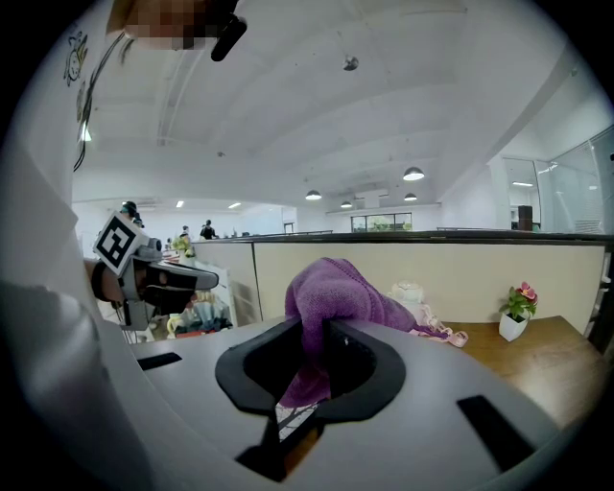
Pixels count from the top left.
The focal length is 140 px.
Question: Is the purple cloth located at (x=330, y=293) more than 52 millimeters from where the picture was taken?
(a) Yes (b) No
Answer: (a) Yes

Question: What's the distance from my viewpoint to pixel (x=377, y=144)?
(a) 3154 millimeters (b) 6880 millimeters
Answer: (a) 3154 millimeters

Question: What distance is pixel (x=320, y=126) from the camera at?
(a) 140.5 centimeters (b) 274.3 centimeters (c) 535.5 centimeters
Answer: (b) 274.3 centimeters

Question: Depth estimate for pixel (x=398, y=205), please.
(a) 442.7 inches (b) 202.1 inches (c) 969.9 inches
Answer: (b) 202.1 inches

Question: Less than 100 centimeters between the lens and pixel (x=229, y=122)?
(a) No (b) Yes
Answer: (a) No

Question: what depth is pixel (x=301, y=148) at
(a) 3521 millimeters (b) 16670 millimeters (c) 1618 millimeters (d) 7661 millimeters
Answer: (a) 3521 millimeters

